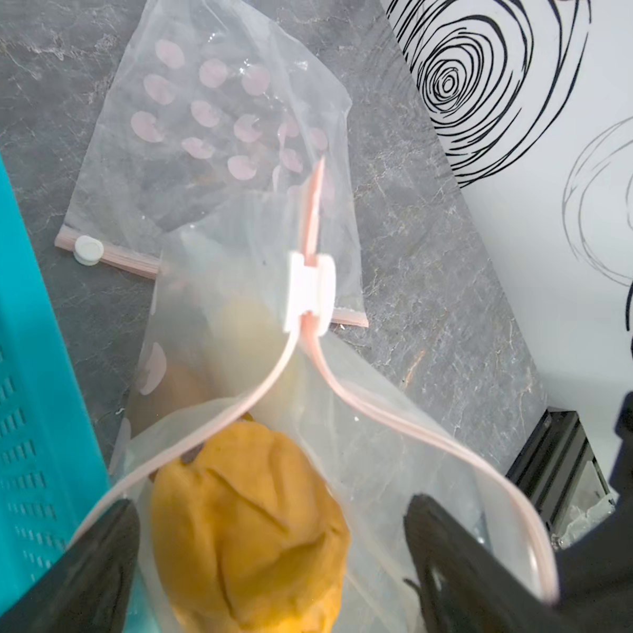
- How far is the orange potato at pixel (248, 526) from the end effector fingertips, in inches?
= 0.5
- lateral/vertical alignment correction for the empty pink-dotted bag at pixel (206, 137)
(Unit: inches) Use signs: + is right and up.
= (-2.1, +3.2)
- how far in front of the tool tip is the empty pink-dotted bag at pixel (206, 137), along the approach
(Unit: inches)
= 10.5
